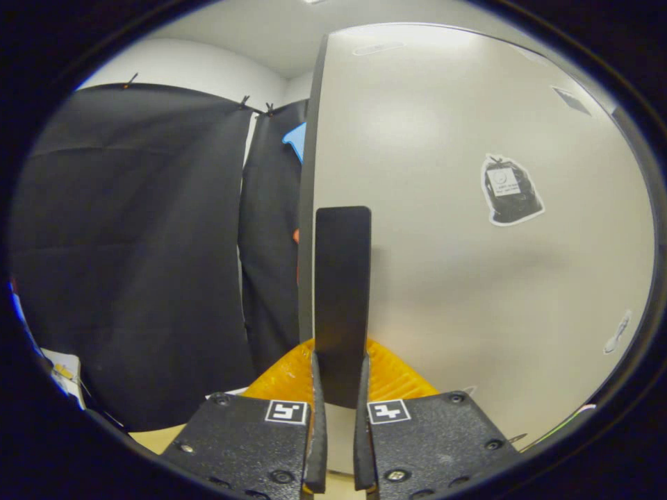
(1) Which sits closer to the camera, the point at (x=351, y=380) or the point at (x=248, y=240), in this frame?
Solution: The point at (x=351, y=380)
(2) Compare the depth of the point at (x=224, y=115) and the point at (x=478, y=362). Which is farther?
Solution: The point at (x=224, y=115)
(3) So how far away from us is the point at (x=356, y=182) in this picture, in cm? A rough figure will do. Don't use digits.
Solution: Fourteen centimetres
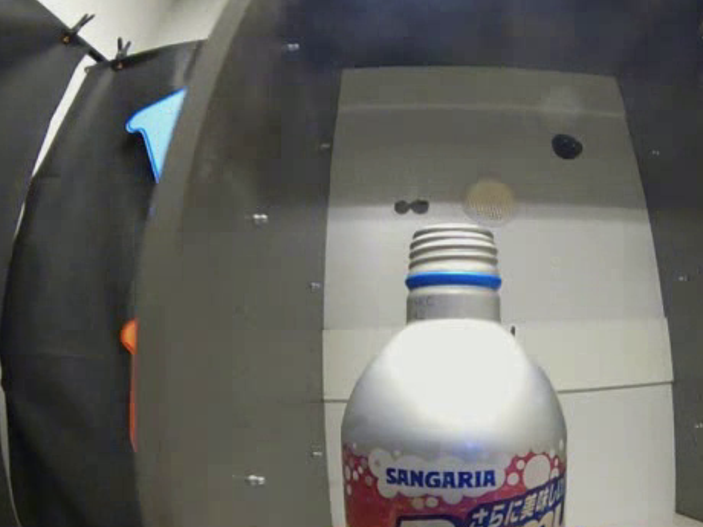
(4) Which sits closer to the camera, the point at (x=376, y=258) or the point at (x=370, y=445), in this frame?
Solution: The point at (x=370, y=445)
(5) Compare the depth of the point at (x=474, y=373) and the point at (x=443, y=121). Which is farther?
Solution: The point at (x=443, y=121)
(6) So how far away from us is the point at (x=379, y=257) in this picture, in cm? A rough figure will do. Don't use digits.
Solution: Forty-eight centimetres
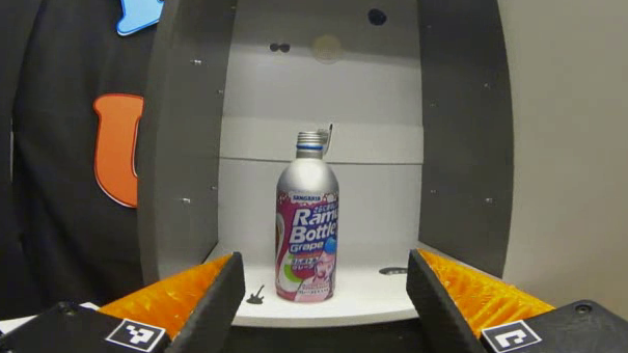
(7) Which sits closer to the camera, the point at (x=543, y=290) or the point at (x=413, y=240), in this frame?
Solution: The point at (x=543, y=290)
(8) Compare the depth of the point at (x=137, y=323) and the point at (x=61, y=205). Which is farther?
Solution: The point at (x=61, y=205)
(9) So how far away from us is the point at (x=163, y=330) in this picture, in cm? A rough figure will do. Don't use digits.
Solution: Nine centimetres
